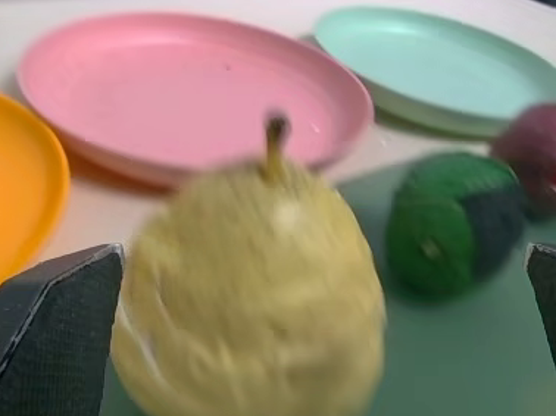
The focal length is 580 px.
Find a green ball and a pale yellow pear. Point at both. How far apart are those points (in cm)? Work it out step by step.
Green ball: pixel (455, 227), depth: about 21.3 cm
Pale yellow pear: pixel (249, 344), depth: about 13.0 cm
Difference in the image plane: about 7.6 cm
Depth difference = 21.3 - 13.0 = 8.3 cm
Total distance = sqrt(difference in the image plane^2 + depth difference^2) = sqrt(7.6^2 + 8.3^2) = 11.3 cm
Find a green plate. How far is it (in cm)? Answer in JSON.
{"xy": [439, 72], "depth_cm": 45.7}
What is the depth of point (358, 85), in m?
0.357
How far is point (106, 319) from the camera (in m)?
0.093
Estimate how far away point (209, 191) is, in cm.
13.2
